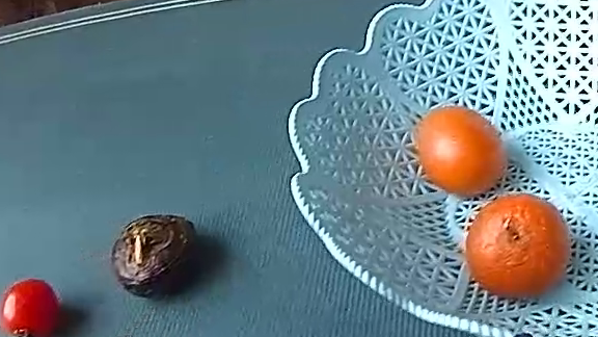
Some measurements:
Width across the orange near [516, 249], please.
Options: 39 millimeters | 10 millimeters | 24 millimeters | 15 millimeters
39 millimeters
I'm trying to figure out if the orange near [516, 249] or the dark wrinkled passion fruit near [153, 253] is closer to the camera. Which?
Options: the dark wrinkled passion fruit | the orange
the orange
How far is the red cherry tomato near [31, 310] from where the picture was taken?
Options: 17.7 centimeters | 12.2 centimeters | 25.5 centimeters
25.5 centimeters
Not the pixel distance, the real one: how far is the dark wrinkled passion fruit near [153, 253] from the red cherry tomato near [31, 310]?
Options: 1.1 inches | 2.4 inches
2.4 inches
